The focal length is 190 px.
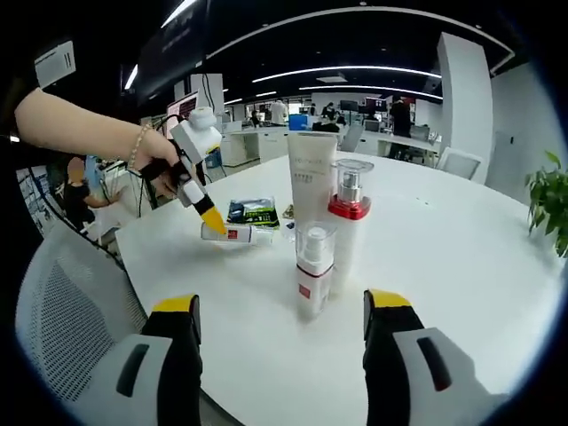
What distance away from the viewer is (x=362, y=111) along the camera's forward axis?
4.366 metres

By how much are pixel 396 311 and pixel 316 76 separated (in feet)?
20.394

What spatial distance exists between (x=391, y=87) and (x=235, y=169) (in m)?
5.350

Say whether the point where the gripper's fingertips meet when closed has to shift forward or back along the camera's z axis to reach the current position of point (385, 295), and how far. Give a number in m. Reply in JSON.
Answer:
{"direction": "back", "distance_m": 0.041}

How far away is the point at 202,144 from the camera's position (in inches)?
9.83

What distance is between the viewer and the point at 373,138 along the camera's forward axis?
2.000 m

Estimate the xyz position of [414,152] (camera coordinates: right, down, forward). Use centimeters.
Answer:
(230.3, -105.5, 252.3)

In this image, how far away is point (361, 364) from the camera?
0.135m

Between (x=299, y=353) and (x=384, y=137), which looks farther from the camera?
(x=384, y=137)

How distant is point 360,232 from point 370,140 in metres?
2.296

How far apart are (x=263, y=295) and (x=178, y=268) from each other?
164 millimetres

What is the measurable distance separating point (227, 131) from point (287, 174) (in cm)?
334.9

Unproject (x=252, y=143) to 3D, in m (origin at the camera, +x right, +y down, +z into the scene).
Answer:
(-0.624, -1.490, 3.780)

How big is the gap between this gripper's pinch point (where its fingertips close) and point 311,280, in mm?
38

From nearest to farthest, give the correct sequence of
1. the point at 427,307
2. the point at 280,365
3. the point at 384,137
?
1. the point at 280,365
2. the point at 427,307
3. the point at 384,137

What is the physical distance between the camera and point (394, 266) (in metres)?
0.255

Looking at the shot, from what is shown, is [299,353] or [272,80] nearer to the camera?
[299,353]

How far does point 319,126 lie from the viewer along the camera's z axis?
100.73 inches

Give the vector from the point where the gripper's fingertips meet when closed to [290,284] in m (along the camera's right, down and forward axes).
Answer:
(0.001, 0.046, 0.125)

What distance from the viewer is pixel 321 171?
192mm

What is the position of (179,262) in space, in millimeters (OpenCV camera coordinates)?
(-187, 90, 300)

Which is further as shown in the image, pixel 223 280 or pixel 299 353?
pixel 223 280

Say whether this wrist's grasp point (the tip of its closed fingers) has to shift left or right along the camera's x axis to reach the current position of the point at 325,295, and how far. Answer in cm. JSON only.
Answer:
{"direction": "right", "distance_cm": 3.6}

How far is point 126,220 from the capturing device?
1277mm

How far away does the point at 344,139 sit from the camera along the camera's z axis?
6.799 ft

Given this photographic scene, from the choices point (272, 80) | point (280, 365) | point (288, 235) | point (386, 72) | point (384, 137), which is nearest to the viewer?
point (280, 365)

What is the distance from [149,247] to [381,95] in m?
6.709
